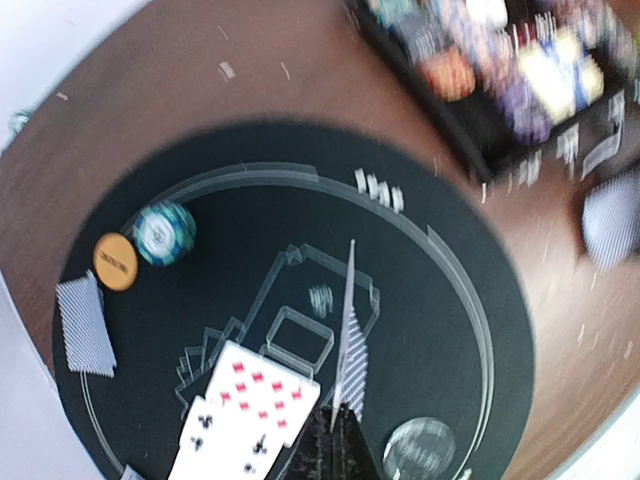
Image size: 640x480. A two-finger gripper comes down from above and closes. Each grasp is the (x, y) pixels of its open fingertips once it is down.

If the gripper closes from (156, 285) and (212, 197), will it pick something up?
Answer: Yes

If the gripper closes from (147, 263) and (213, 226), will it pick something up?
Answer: Yes

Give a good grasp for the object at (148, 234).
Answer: [[172, 276], [182, 193]]

